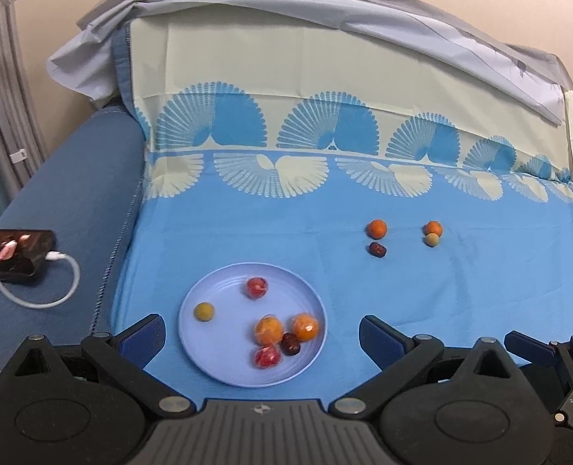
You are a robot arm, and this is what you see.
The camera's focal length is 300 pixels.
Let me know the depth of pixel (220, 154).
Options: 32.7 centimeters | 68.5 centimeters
68.5 centimeters
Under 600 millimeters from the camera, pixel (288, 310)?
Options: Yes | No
Yes
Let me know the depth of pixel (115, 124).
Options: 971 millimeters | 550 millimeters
550 millimeters
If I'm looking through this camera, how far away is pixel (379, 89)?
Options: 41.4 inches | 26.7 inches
26.7 inches
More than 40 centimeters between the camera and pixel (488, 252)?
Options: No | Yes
Yes
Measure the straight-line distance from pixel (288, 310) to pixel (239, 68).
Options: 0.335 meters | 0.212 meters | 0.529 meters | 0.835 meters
0.529 meters
